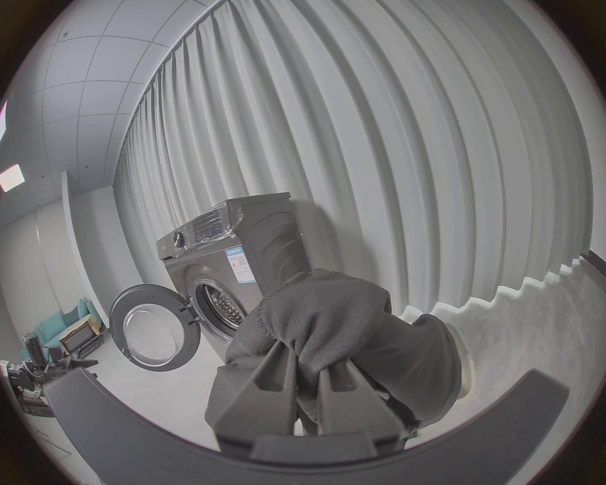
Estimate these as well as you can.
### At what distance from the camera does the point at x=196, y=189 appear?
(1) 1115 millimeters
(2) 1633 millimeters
(1)

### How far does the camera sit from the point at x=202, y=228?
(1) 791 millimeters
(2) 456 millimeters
(2)

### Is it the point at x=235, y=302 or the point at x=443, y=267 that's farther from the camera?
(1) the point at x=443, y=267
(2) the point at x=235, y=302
(1)

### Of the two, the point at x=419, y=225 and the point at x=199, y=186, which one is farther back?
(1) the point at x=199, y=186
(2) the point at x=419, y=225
(1)

